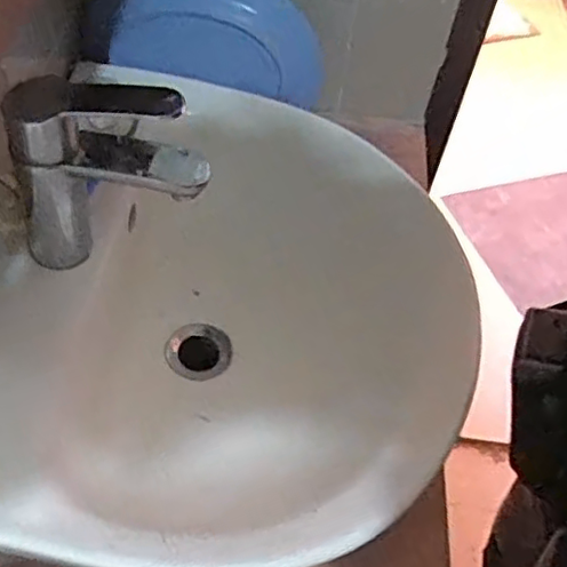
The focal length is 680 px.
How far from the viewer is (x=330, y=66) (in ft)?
2.431

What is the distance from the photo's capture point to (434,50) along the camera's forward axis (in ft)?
2.423

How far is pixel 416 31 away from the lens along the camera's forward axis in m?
0.721

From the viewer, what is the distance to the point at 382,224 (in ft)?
2.135

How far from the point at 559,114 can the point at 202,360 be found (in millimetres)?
1903

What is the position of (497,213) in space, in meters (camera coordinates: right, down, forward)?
(0.518, -0.180, 1.805)

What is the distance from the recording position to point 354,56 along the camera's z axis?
734 mm

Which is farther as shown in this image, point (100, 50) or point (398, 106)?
point (398, 106)

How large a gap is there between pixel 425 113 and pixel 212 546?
542mm

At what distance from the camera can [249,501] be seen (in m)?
0.492

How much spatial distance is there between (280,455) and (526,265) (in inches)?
51.30

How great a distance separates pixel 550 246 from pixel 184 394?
1343 mm

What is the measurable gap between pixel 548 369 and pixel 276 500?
0.197 metres

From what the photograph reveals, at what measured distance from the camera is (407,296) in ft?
2.053

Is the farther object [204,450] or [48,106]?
[204,450]

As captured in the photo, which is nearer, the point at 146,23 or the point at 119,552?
the point at 119,552

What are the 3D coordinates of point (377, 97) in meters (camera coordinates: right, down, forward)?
(0.100, -0.207, 0.772)

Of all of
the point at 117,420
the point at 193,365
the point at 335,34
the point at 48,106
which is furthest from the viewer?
the point at 335,34

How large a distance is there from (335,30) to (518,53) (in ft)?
5.565

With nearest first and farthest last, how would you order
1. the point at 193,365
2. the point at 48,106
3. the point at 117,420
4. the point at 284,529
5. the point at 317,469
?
the point at 48,106, the point at 284,529, the point at 317,469, the point at 117,420, the point at 193,365

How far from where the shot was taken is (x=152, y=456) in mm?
552

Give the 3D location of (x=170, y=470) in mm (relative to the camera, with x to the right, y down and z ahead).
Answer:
(-91, 148, 539)

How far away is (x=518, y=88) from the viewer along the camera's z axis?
7.357 feet
